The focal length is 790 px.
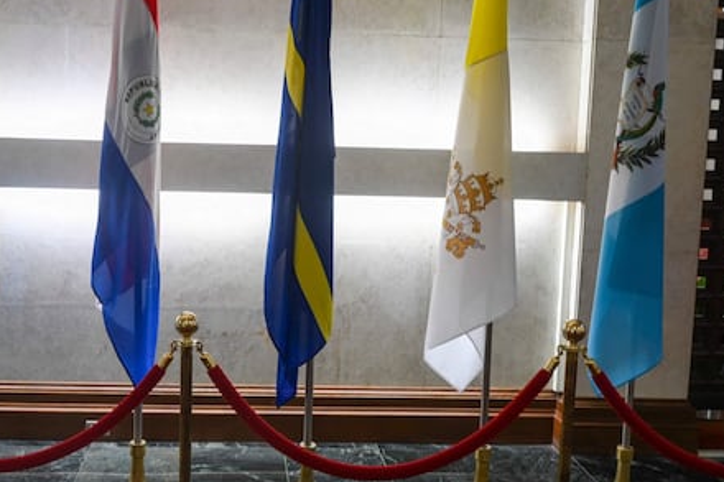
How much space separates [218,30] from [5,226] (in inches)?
70.4

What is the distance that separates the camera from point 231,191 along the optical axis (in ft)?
15.6

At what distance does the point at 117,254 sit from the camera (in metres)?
3.71

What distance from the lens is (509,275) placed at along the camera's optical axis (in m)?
4.05

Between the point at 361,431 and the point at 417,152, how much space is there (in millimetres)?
1800

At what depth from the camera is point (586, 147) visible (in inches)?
198

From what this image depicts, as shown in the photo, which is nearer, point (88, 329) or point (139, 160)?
point (139, 160)

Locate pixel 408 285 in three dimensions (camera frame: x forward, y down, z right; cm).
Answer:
(517, 28, 29)

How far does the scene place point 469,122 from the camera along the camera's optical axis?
4024mm

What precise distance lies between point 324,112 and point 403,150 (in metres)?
1.13

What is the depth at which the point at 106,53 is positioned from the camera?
4.71 meters

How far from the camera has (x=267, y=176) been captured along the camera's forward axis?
4763 millimetres

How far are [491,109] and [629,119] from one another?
74 cm

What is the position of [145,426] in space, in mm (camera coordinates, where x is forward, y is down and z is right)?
(4848, 1156, -1346)

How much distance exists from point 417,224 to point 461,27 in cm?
127

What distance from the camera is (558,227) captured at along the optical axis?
526 centimetres

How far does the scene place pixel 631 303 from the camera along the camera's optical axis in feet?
14.0

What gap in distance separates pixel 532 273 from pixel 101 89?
2969 mm

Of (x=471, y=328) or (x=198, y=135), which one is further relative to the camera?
(x=198, y=135)

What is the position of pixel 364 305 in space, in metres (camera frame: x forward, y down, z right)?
(5.15, 0.41, 0.01)

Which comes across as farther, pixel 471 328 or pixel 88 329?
pixel 88 329
